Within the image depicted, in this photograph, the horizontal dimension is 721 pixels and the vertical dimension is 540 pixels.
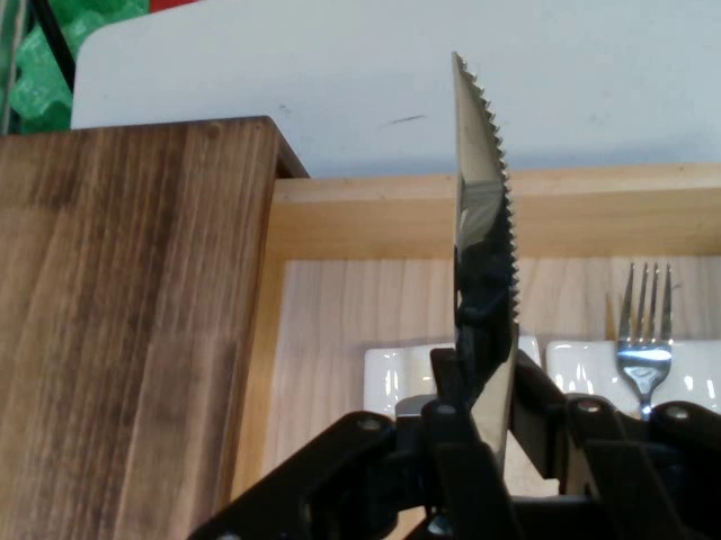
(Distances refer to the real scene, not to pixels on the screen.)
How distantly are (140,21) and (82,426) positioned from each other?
0.420 metres

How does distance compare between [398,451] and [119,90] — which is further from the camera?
[119,90]

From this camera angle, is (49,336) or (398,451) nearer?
(398,451)

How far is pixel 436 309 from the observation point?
454 mm

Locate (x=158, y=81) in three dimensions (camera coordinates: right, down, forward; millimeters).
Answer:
(-176, -163, 595)

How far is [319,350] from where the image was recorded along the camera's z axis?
46.1 centimetres

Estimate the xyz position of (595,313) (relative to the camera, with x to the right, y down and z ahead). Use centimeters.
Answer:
(14.7, 2.8, 42.9)

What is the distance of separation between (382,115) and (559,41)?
141mm

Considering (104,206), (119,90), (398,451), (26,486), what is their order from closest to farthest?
(398,451), (26,486), (104,206), (119,90)

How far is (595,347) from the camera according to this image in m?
0.409

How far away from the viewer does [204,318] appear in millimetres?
355

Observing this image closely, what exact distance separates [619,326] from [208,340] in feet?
0.811

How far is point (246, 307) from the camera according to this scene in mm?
354

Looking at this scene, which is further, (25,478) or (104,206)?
(104,206)

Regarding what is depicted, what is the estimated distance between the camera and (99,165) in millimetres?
409

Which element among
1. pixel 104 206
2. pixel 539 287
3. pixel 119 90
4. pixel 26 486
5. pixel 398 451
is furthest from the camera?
pixel 119 90

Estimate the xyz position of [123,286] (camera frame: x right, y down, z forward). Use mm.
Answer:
(-130, 9, 374)

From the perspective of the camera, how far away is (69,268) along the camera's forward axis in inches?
15.23

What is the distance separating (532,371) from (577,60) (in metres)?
0.399

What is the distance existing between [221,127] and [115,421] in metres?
0.173

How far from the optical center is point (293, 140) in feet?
1.764

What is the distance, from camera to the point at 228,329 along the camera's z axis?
0.350m

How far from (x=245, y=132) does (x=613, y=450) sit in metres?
0.320
